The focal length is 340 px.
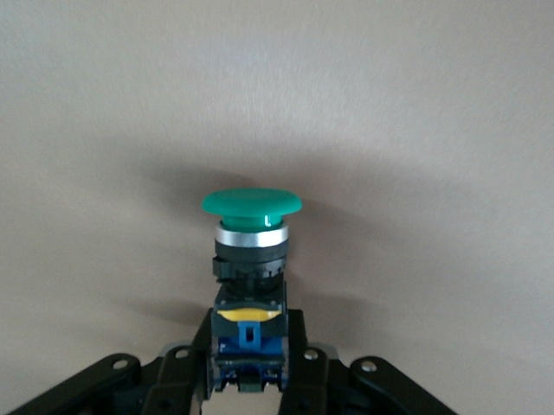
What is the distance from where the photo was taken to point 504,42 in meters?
0.143

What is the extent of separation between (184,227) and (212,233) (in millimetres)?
14

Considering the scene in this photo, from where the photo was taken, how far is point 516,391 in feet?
0.556

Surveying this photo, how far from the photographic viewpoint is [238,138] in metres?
0.156

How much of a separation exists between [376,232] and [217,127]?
90 mm

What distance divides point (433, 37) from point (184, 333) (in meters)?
0.185

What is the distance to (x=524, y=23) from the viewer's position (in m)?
0.141

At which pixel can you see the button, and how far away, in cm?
[251,251], 12.7 cm

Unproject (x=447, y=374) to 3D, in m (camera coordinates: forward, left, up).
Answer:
(0.170, -0.087, -0.085)

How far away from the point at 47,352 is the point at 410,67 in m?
0.236

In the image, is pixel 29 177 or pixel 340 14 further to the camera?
pixel 29 177

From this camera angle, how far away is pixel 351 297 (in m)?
0.166

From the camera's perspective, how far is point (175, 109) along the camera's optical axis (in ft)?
0.510

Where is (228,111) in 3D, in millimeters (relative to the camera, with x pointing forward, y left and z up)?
(154, 24, 45)

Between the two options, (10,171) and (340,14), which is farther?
(10,171)

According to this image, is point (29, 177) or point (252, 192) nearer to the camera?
point (252, 192)

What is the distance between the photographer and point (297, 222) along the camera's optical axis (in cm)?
16.2

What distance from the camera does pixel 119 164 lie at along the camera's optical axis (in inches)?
6.36
